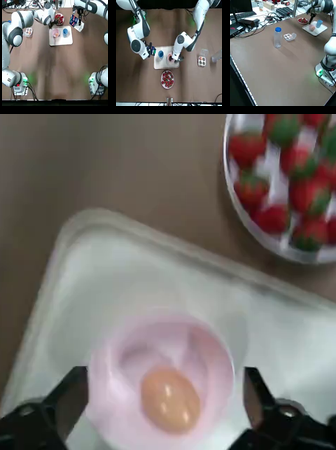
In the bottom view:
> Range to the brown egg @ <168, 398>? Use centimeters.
Around 22.5 centimeters.
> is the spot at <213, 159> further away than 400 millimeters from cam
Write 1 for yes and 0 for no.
0
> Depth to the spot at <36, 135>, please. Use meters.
I'd say 0.224 meters.
